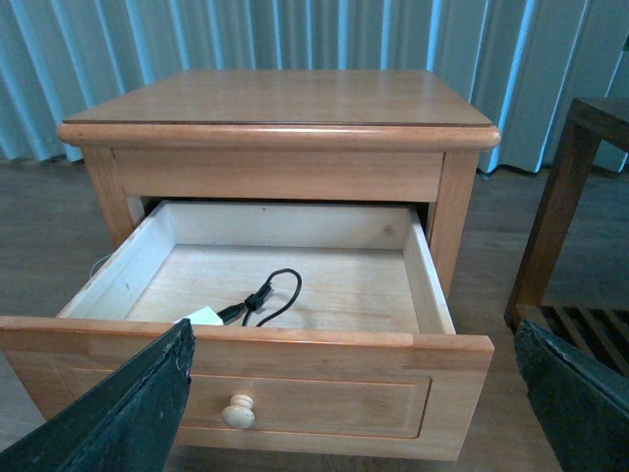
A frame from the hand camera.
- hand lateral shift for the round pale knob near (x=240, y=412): left: 0.065 metres
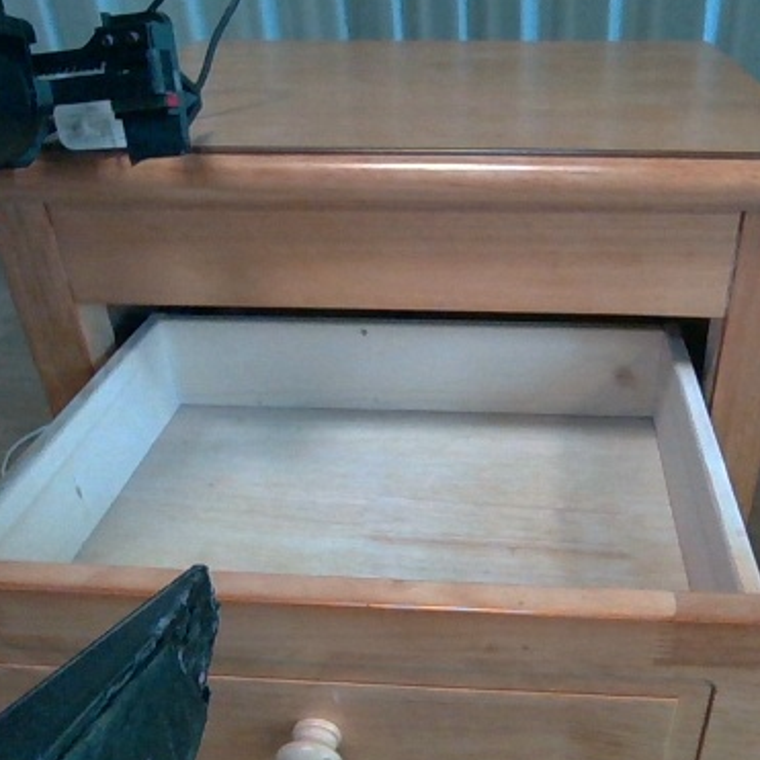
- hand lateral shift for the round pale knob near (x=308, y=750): left: 0.067 metres
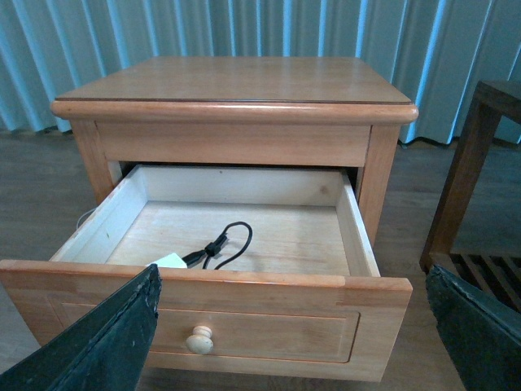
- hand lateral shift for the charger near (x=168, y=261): left: 0.127 metres
